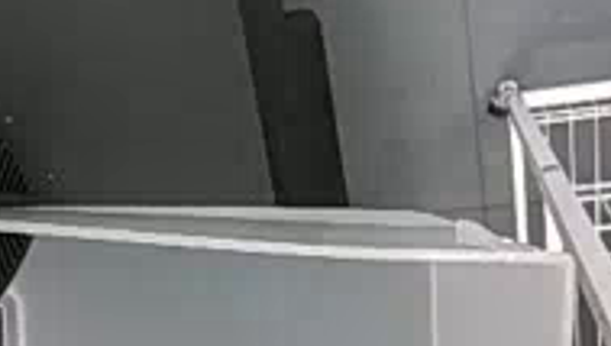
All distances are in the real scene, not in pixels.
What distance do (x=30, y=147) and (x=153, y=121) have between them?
118mm

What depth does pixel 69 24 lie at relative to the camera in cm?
54.8

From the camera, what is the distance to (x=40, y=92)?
56.8 centimetres

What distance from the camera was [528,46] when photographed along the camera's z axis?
2.659 ft

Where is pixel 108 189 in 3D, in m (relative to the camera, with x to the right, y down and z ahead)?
(-0.166, 0.014, 0.577)

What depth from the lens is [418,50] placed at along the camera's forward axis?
83.2 centimetres

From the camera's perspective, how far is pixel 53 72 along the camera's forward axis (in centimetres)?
56.1

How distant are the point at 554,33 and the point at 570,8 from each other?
0.100ft

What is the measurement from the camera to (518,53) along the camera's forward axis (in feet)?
2.67

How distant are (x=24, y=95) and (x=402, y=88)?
0.45 meters

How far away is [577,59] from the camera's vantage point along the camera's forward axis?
0.81m

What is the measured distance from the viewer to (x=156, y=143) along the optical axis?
55.7 cm

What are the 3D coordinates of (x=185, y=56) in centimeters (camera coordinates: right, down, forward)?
(-9.2, -8.8, 53.4)

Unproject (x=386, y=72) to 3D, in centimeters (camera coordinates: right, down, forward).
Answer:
(9.3, -11.7, 84.6)

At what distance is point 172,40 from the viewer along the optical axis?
0.53 metres
